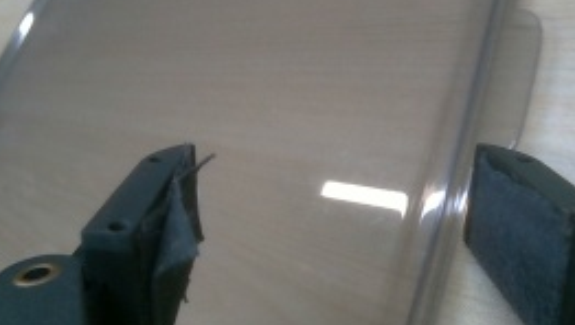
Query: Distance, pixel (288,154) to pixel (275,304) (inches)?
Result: 1.9 inches.
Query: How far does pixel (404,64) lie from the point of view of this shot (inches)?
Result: 5.8 inches.
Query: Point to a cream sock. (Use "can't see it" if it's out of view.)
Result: can't see it
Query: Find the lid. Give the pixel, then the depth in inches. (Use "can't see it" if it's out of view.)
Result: (264,47), 7.3 inches
